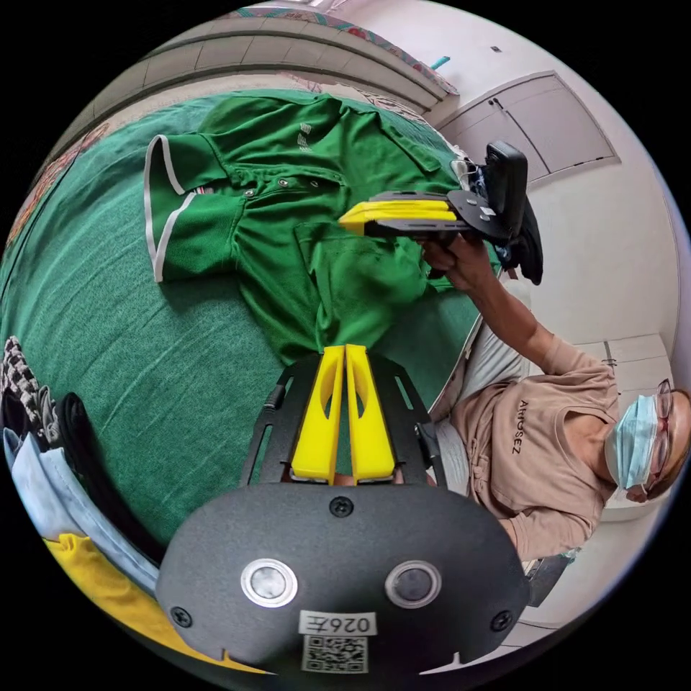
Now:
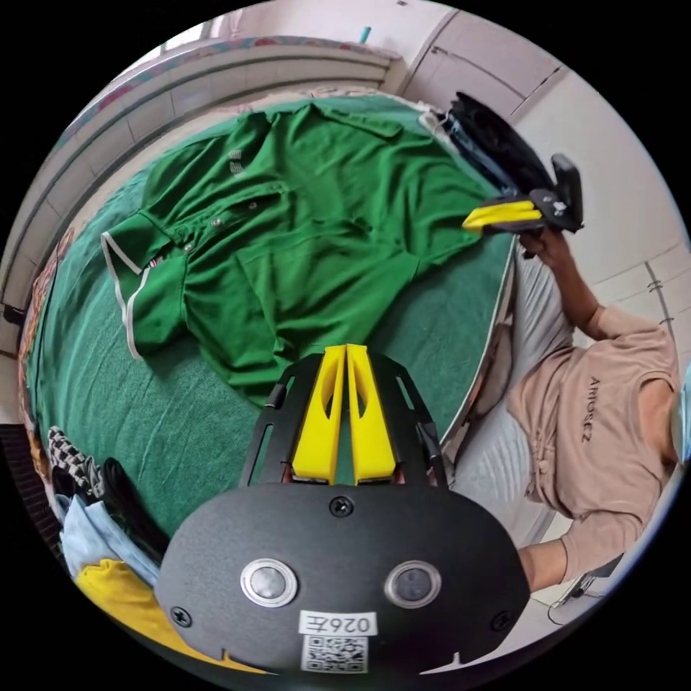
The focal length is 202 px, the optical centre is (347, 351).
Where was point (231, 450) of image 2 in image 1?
[239, 406]
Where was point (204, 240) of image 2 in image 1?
[267, 193]
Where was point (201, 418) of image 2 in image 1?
[213, 366]
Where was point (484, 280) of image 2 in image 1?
[463, 315]
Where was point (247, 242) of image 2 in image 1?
[305, 215]
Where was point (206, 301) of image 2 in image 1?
[259, 251]
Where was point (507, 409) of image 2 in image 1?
[451, 422]
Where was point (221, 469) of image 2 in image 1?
[221, 426]
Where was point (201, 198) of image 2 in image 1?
[267, 153]
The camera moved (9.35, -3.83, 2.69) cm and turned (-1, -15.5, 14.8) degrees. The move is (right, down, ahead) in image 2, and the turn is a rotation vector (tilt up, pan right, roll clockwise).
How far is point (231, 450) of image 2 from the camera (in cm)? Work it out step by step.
Match in image 1: (239, 406)
Lens distortion: too large to triangulate
Estimated depth ≈ 19.7 cm
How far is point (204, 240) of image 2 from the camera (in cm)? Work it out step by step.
Match in image 1: (267, 193)
Lens distortion: too large to triangulate
Estimated depth ≈ 20.3 cm
